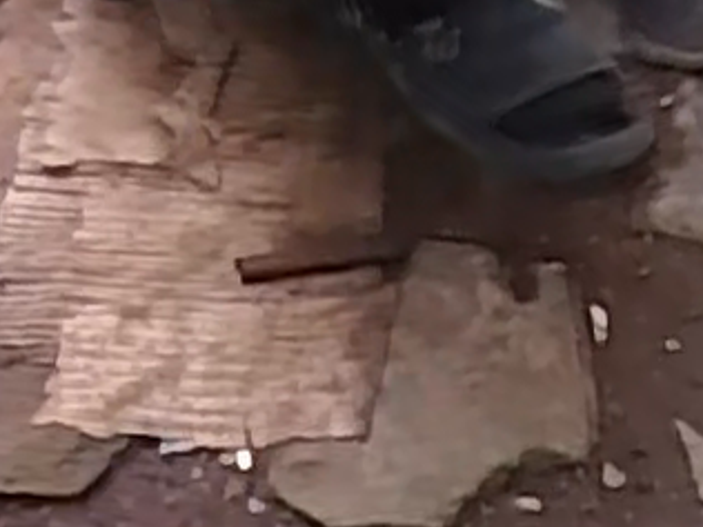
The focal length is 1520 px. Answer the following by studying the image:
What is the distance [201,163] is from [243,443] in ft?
0.623

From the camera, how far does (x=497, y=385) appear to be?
0.863 meters

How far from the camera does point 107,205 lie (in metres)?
0.950

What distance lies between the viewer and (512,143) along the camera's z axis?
0.972m

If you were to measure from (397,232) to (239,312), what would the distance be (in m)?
0.129

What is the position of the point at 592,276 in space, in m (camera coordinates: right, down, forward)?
(0.148, 0.008, 0.932)

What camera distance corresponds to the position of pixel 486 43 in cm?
99.7

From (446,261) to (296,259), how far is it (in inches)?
3.58

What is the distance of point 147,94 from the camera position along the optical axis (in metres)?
1.015

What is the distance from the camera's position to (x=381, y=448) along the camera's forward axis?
2.723 feet

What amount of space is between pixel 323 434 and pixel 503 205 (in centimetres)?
21.0

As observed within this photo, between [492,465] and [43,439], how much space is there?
0.246 meters

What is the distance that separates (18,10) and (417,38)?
0.940ft

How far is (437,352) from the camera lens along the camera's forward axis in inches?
34.50

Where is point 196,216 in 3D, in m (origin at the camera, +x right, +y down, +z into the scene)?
(-0.096, -0.030, 0.949)

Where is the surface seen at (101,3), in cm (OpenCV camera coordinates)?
(-17.5, -18.3, 105.4)

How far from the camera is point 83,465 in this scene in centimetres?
84.1

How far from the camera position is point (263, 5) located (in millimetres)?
1063
